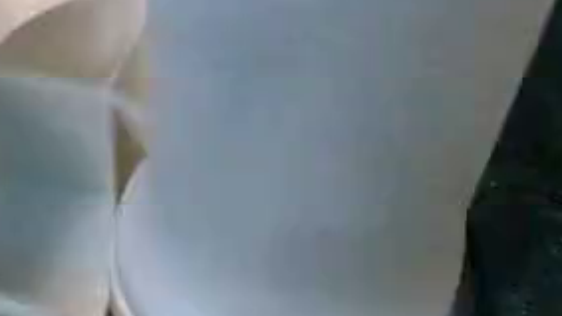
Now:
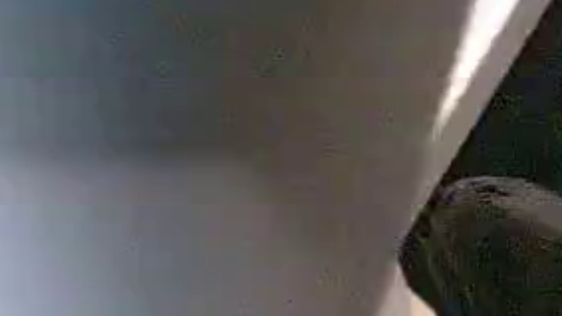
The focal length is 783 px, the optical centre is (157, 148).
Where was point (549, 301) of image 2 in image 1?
on the gripper
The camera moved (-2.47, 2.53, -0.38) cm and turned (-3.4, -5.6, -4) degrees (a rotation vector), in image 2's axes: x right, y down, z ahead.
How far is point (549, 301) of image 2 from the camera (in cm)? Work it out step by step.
Same point in image 1: it moves with the camera, so can't triangulate
Depth ≈ 7.5 cm
